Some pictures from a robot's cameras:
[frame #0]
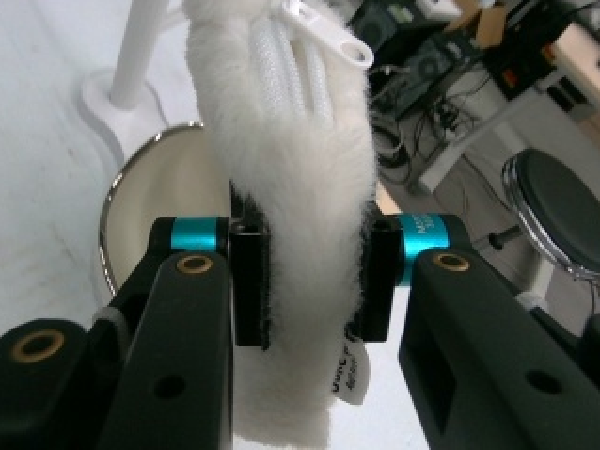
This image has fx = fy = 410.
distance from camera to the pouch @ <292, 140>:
3.8 in
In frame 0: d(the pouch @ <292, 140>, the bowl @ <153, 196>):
5.9 in
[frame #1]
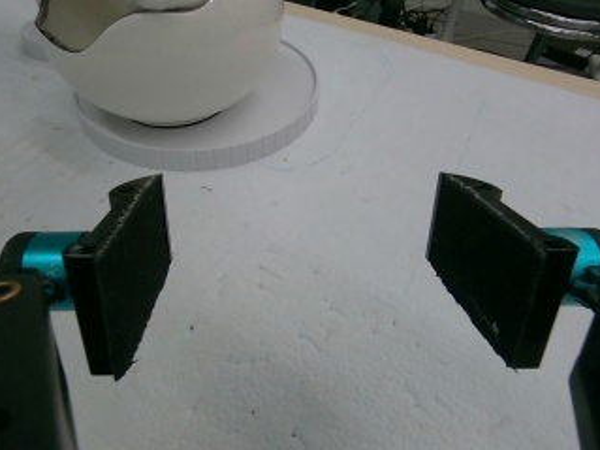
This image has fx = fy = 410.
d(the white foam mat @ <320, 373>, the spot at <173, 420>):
2.3 in
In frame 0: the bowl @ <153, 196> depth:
8.8 in
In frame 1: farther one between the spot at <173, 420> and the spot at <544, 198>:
the spot at <544, 198>
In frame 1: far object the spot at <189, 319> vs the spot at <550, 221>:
the spot at <550, 221>
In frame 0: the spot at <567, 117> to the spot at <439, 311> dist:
70.0 in
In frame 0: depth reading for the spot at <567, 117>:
60.3 in
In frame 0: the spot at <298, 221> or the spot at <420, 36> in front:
the spot at <298, 221>
